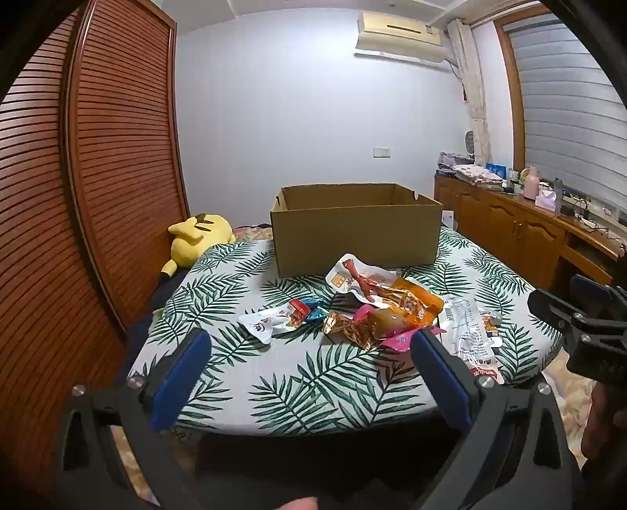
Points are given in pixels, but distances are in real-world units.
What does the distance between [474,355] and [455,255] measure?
309 mm

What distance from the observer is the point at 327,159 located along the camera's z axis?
2.037 metres

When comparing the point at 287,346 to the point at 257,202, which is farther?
the point at 257,202

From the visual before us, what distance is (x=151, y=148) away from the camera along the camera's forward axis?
81.2 centimetres

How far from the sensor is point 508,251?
1253 mm

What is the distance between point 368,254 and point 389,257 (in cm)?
4.4

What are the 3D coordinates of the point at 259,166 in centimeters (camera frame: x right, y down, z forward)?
(-47.1, -84.6, 201.3)

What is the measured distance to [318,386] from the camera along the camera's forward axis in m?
0.225

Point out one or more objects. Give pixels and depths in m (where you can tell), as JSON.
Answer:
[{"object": "open cardboard box", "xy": [355, 232], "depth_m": 0.396}, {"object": "yellow plush toy", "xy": [196, 239], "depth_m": 0.961}, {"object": "orange packet", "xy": [417, 304], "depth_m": 0.297}, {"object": "leaf-print cloth", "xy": [298, 377], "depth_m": 0.238}, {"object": "brown slatted wardrobe", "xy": [98, 177]}, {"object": "long clear packet", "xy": [470, 334]}]

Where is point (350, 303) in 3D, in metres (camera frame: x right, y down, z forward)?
(0.058, 0.065, 0.353)

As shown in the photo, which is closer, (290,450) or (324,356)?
(290,450)

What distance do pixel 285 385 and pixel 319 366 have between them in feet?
0.146

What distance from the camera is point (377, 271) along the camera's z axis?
13.43 inches

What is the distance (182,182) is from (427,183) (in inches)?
86.42

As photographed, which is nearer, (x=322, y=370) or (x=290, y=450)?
(x=290, y=450)

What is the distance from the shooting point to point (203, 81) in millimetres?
1572

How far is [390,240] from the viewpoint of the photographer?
1.342 feet

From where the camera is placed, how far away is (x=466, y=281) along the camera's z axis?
0.376m
